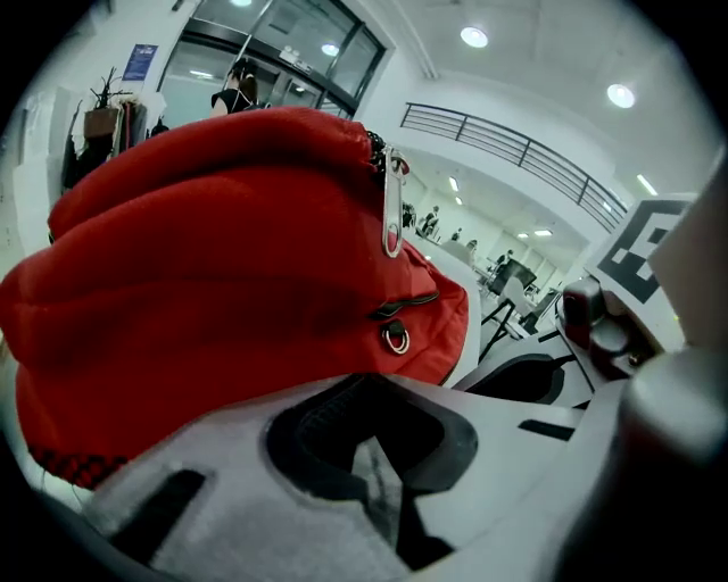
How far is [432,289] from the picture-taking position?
213 mm

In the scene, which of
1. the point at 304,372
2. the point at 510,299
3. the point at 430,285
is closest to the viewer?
the point at 304,372

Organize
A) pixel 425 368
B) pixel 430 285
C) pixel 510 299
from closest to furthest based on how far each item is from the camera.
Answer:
1. pixel 425 368
2. pixel 430 285
3. pixel 510 299

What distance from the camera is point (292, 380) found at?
3.73 inches

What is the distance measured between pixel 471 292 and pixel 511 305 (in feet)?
3.93

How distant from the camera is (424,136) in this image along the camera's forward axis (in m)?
3.14

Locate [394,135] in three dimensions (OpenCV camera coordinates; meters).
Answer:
(0.765, -3.959, 3.465)

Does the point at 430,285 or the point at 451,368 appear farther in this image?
the point at 430,285

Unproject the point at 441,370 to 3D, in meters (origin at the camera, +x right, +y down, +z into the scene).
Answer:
(0.070, 0.071, 0.139)

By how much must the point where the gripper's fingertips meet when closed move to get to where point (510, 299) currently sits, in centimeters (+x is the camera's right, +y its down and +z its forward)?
(122.7, 1.8, 109.0)

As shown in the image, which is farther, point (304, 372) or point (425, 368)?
point (425, 368)

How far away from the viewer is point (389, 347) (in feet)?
0.43

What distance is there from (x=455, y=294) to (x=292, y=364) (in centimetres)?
25.0

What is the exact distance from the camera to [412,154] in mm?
3665

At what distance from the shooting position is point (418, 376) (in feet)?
0.41

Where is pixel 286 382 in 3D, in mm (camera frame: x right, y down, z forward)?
(-48, 56, 93)

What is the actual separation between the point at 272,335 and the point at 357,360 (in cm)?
5.6

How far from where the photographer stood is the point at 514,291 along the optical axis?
133.5cm

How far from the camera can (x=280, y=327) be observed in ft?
0.32

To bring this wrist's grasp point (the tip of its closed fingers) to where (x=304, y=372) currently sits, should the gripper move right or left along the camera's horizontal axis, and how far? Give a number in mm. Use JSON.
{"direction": "left", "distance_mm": 45}

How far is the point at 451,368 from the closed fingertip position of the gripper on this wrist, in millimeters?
85

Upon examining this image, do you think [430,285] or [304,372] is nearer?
[304,372]

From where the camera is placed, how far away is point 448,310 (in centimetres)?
21.9

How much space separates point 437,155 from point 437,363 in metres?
4.62

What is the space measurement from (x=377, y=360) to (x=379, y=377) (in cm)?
2.0

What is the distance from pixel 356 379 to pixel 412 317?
10.2 cm
